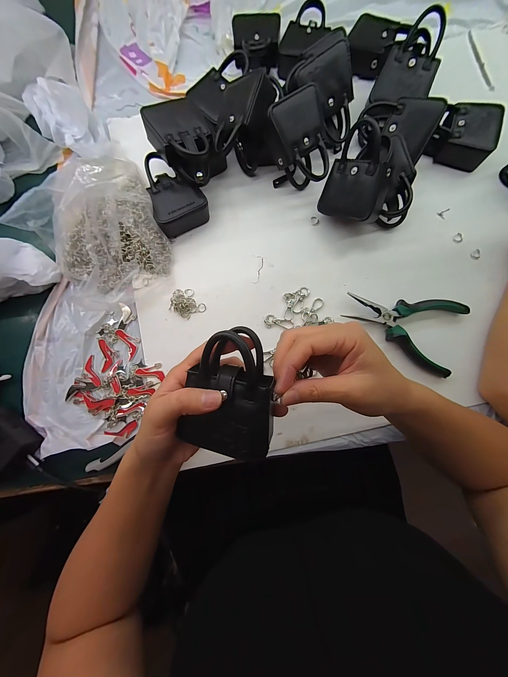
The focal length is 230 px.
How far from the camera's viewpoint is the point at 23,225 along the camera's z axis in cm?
32.5

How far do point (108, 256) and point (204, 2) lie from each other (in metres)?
0.482

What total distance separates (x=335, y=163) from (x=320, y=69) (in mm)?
121

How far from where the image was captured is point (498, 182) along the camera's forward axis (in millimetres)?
333

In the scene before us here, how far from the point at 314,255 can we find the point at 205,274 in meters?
0.163

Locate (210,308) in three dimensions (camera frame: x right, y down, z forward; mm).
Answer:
(-64, -43, 335)

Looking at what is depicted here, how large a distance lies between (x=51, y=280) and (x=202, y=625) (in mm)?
505

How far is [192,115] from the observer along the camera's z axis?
0.296 meters

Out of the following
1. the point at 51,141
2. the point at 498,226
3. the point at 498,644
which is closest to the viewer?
the point at 498,644

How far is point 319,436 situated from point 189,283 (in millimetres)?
279

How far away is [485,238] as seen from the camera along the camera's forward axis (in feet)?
1.045

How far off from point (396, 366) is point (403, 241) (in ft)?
0.598

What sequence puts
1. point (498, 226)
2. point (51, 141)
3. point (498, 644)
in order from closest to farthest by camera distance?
point (498, 644), point (498, 226), point (51, 141)

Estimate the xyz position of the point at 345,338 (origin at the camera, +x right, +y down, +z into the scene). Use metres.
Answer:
(0.070, 0.000, 0.177)

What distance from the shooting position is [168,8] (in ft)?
1.241

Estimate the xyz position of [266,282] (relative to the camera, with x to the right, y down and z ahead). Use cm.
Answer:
(1.8, -8.2, 33.6)

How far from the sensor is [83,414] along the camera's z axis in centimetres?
32.3

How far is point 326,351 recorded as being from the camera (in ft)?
0.580

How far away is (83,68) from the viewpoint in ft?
1.290

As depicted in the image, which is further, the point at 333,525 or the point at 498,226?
the point at 333,525

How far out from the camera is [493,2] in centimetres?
36.4

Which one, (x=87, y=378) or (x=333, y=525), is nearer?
(x=87, y=378)
